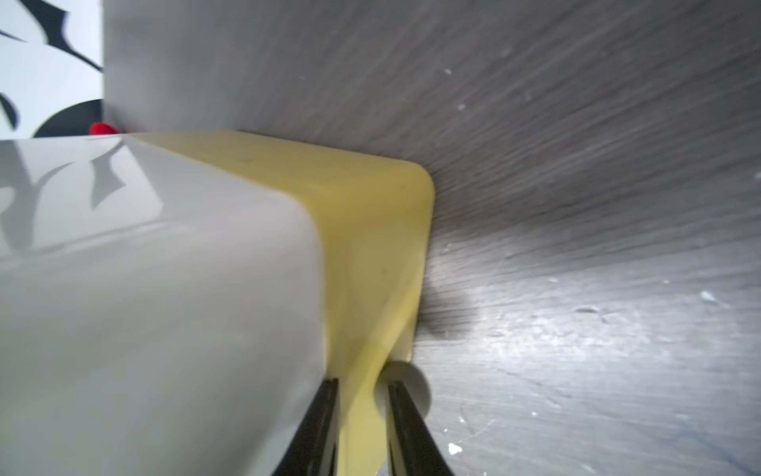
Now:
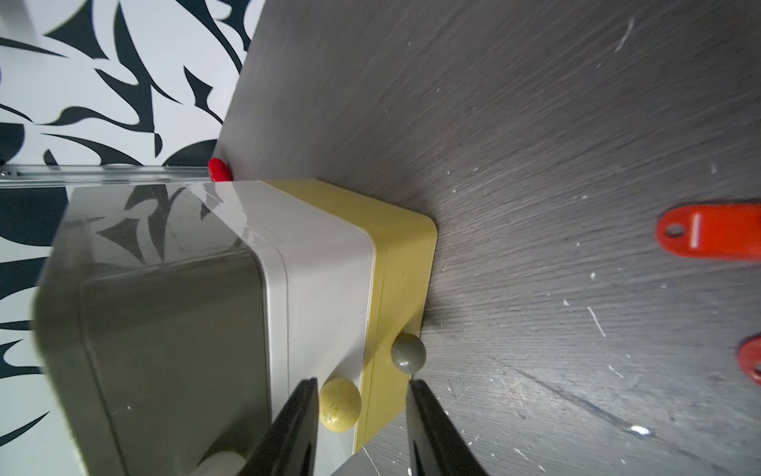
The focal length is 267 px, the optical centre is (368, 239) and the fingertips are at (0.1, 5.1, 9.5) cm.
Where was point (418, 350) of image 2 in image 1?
[417, 388]
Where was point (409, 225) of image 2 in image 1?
[379, 180]
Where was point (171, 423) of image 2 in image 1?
out of view
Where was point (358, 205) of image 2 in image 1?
[287, 156]
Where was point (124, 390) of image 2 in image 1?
out of view
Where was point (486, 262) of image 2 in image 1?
[528, 231]
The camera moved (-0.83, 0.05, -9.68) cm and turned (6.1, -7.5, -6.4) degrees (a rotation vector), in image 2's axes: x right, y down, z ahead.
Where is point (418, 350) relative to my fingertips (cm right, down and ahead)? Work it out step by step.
In image 1: (417, 388)
Lens distortion: small
With the camera's turn undone = (417, 388) rotated by (-6.1, 7.5, 6.4) degrees = (438, 440)
Disparity in y = 440 - 350 = 90 px
Pixels from centre = 440 - 239 = 201 px
Depth = (focal length * move down - pixels from centre * move ahead) / disparity = (267 * 0.05 - 201 * (-9.68)) / 90 = (13.35 - (-1945.68)) / 90 = 1959.03 / 90 = 21.8 cm
Right of the camera ≈ 4.1 cm
Down from the camera ≈ 8.5 cm
Offset = (right, down, depth) - fingertips = (4.1, 8.5, 21.8) - (0.1, 5.1, 9.5) = (4.0, 3.4, 12.3) cm
Between the fingers? no
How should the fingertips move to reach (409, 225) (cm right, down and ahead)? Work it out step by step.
In image 1: (379, 180)
Lens distortion: small
With the camera's turn undone = (379, 180) rotated by (-6.1, 7.5, 6.4) degrees = (419, 212)
Disparity in y = 212 - 225 = -13 px
Pixels from centre = 212 - 239 = -27 px
Depth = (focal length * move down - pixels from centre * move ahead) / disparity = (267 * 0.05 - (-27) * (-9.68)) / (-13) = (13.35 - 261.36) / (-13) = -248.01 / (-13) = 19.1 cm
Right of the camera = (x - centre x) * depth / focal length = (409 - 368) * 19.1 / 267 = 2.9 cm
Down from the camera = (y - centre y) * depth / focal length = (225 - 239) * 19.1 / 267 = -1.0 cm
Offset = (right, down, depth) - fingertips = (2.9, -1.0, 19.1) - (0.1, 5.1, 9.5) = (2.8, -6.1, 9.6) cm
Between the fingers? no
